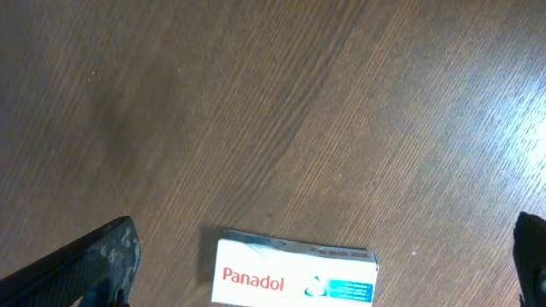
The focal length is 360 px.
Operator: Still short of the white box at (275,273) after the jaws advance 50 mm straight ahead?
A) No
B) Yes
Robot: B)
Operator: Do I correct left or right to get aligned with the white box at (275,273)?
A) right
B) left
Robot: B)
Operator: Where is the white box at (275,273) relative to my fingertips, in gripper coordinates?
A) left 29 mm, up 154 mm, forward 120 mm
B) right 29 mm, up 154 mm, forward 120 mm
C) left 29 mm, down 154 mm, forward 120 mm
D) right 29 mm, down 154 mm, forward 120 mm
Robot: C)
